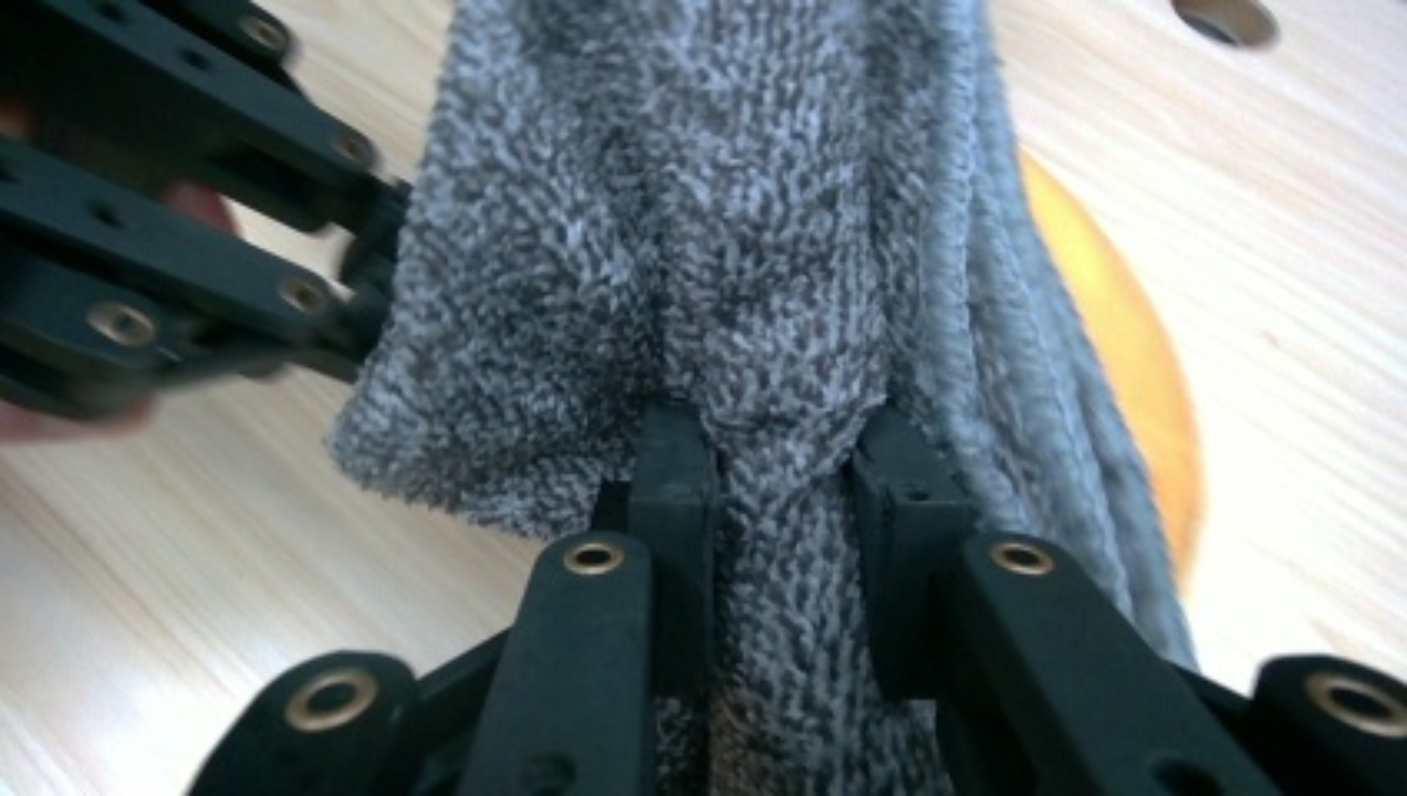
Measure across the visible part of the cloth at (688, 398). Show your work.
Real size ~ 12.3 cm
Edge pixels: (350, 398), (1113, 398)
Apparent size = 1113 - 350 = 763 px
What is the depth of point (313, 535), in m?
0.174
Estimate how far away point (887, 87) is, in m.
0.100
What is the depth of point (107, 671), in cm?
15.5
